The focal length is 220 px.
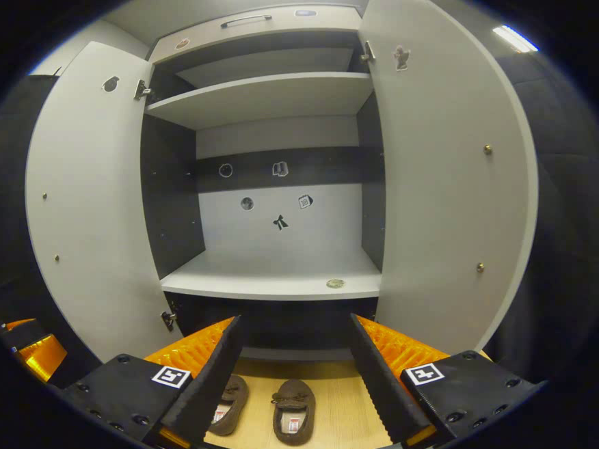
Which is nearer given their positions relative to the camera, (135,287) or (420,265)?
(420,265)

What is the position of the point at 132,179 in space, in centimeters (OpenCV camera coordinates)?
(-33.0, -10.4, 33.2)

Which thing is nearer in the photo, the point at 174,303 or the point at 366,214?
the point at 174,303

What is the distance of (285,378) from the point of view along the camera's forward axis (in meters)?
0.43

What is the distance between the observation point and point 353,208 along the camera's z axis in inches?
24.64

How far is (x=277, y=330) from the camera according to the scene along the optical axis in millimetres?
503

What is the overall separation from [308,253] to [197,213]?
370mm

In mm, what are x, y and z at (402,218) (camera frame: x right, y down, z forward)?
(150, -11, 293)

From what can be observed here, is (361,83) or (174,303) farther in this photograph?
(174,303)

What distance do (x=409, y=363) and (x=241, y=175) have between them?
63.7cm

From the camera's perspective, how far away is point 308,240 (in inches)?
25.66

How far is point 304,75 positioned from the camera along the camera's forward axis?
328 millimetres

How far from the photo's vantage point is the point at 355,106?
1.603 ft

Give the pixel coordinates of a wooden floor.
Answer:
(344,415)

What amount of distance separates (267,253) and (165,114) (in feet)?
1.70

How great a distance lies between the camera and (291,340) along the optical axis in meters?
0.46

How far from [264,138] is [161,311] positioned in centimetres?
59.5

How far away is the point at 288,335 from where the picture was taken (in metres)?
0.48
